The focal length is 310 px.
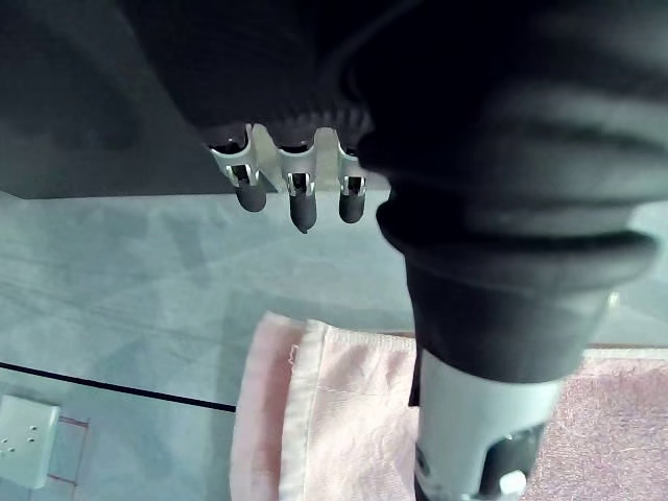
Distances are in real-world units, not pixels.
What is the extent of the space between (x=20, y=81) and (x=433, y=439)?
0.26m

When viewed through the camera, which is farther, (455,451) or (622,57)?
(455,451)

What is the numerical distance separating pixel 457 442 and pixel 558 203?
0.190 ft

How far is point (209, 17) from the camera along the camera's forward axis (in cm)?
5.5

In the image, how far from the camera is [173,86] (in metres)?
0.07

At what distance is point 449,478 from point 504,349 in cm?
4.5

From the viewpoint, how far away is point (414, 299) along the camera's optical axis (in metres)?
0.07

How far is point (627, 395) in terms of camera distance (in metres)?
0.21

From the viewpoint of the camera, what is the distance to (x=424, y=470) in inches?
3.55

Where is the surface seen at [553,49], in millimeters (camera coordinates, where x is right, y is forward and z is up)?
(27, 40, 27)

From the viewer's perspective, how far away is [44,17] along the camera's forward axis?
127 mm

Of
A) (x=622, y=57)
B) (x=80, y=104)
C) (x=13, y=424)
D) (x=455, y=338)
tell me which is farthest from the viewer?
(x=13, y=424)

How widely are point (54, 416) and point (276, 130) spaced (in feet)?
1.31

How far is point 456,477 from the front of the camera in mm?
80

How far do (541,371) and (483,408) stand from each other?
1.4 centimetres

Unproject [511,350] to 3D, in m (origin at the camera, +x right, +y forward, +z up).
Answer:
(0.033, 0.061, -0.017)

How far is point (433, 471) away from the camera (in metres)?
0.09

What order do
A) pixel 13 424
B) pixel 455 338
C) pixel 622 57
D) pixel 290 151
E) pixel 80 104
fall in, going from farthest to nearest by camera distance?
pixel 13 424 > pixel 80 104 > pixel 290 151 > pixel 455 338 > pixel 622 57

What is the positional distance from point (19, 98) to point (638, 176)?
0.918 feet

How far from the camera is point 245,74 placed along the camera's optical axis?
0.07m

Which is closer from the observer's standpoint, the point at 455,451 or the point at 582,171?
the point at 582,171

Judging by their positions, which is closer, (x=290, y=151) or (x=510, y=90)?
(x=510, y=90)

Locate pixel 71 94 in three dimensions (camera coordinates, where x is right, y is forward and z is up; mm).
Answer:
(-152, 175, 93)
